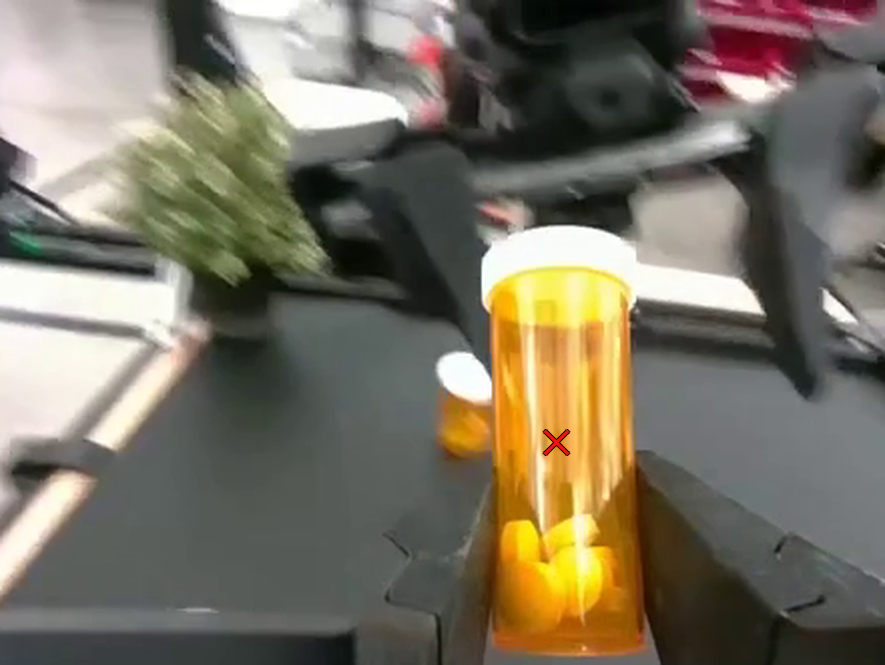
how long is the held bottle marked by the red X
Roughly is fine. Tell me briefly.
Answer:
around 6 cm
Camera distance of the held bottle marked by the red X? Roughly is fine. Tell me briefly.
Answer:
Roughly 10 cm from the viewpoint.
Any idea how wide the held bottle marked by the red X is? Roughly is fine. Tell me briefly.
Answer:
Just about 2 cm.
